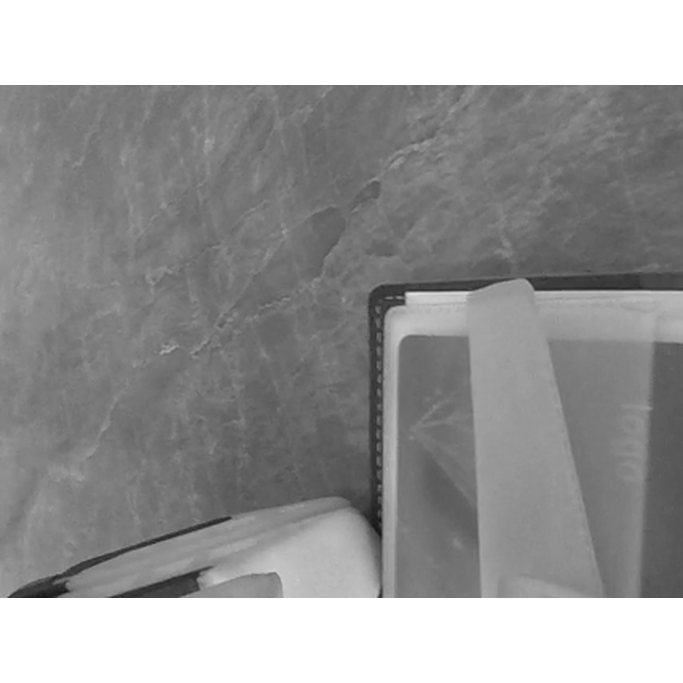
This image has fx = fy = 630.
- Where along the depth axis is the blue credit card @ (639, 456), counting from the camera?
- Around 8.3 cm.
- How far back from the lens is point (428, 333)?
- Around 11.2 cm.
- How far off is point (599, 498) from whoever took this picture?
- Around 8.6 cm.
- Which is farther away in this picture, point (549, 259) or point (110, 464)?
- Point (110, 464).
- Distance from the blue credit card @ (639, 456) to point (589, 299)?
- Around 2.3 cm.
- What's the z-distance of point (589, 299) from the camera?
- Around 8.9 cm.
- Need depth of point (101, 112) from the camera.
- Around 27.5 cm.
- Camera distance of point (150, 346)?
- Around 23.4 cm.
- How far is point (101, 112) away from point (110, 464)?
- Around 14.8 cm.
